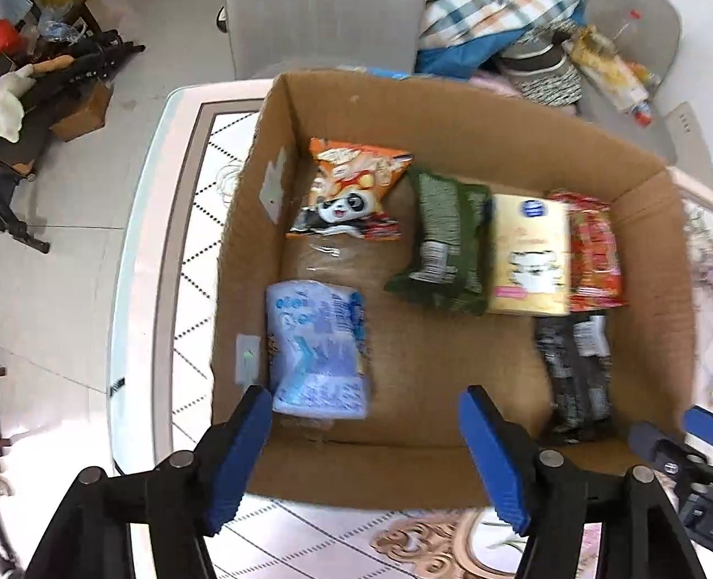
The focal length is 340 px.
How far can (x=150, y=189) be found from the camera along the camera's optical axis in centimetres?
27.8

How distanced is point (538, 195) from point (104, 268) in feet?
4.11

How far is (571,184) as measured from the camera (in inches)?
10.05

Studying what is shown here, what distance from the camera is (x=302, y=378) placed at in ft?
0.68

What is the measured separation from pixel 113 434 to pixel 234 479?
27.8cm

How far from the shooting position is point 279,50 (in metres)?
0.57

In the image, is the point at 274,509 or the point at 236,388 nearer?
the point at 236,388

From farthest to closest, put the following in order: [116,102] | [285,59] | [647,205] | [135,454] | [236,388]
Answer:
[116,102] → [285,59] → [135,454] → [647,205] → [236,388]

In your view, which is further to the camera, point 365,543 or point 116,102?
point 116,102

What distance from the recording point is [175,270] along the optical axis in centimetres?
26.7

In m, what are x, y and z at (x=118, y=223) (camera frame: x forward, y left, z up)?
(0.983, 0.849, 0.240)

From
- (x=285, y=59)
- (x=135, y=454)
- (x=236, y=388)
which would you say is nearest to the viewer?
(x=236, y=388)

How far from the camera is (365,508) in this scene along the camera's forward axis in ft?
0.44

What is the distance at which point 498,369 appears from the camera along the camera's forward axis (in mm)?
252

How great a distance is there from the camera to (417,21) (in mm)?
491

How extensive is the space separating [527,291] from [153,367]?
12.14 inches

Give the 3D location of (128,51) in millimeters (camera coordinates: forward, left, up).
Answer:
(1063, 1106, 1156)

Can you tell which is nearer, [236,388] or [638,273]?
[236,388]

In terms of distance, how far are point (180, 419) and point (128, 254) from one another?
0.520ft

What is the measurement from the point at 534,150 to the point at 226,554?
44.0 cm

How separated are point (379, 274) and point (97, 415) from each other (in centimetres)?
120.4

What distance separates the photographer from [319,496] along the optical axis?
0.14m

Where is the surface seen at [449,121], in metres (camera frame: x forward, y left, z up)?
(0.214, -0.065, 0.119)
